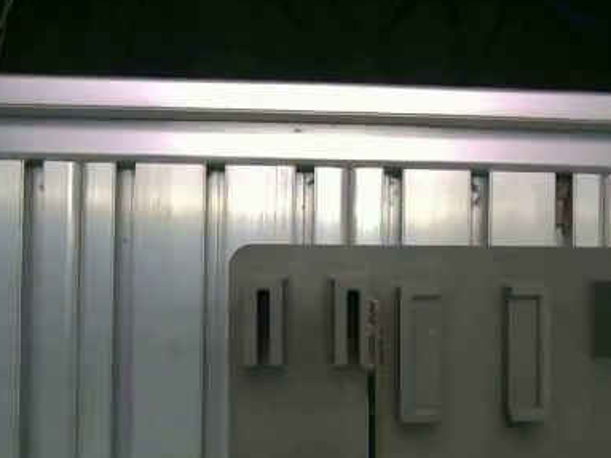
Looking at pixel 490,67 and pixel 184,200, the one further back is pixel 490,67.
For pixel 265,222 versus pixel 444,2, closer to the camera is pixel 265,222.
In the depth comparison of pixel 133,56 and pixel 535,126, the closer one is pixel 535,126.
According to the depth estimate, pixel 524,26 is 1161 millimetres from the camera.
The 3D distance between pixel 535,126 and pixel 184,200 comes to 164 millimetres.
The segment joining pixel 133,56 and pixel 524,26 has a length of 705 millimetres.
